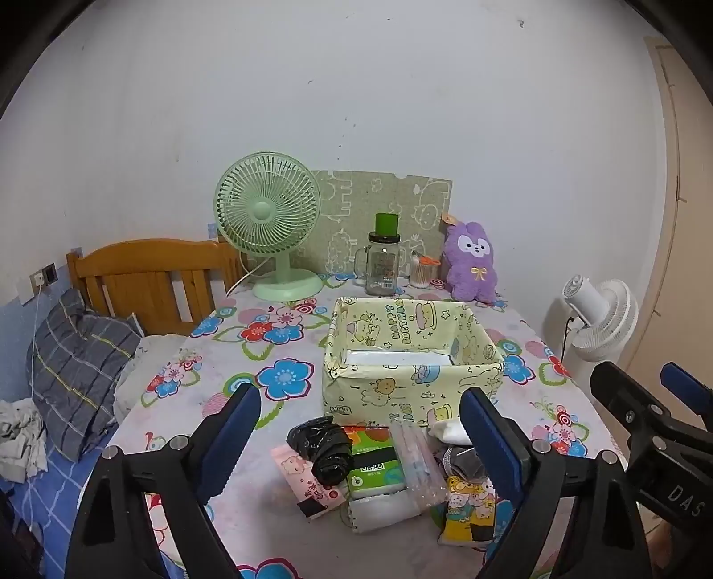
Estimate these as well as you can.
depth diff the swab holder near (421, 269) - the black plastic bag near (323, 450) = 456 millimeters
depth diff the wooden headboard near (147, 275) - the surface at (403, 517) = 533 millimeters
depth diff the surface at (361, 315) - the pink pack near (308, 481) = 172 millimeters
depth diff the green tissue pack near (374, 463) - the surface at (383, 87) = -287 millimeters
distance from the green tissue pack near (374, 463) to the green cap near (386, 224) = 484 millimeters
